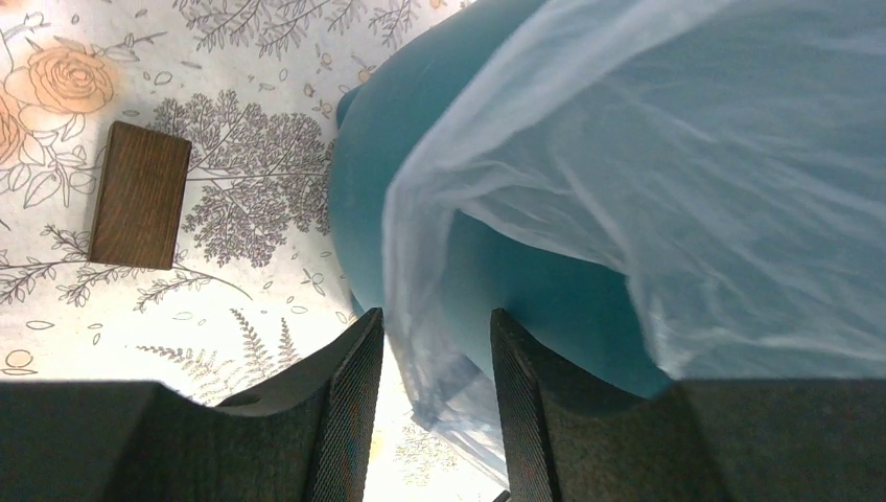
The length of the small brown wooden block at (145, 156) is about 2.3 inches.
